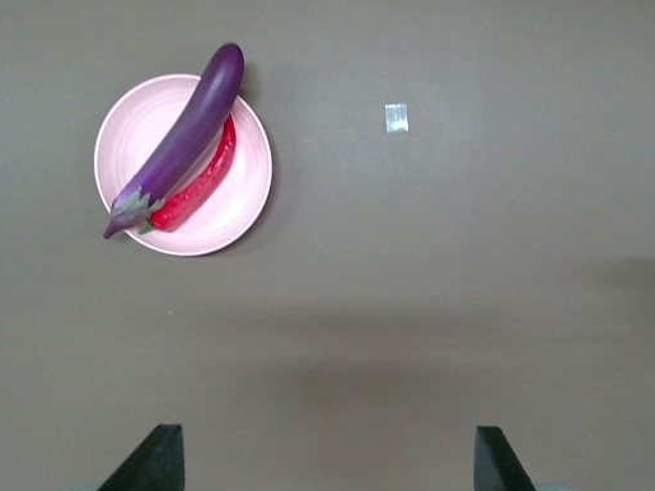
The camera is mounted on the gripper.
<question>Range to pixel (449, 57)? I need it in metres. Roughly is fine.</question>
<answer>about 0.55 m</answer>
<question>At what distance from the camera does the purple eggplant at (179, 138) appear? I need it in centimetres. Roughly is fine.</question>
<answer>about 52 cm</answer>
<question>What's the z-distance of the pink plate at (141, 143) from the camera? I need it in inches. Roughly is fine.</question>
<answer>about 23 in</answer>
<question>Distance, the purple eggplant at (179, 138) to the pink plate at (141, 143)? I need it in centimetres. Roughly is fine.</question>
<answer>about 9 cm</answer>
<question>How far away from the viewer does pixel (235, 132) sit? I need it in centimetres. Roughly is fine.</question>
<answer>about 57 cm</answer>
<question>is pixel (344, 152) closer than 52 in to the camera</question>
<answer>yes</answer>
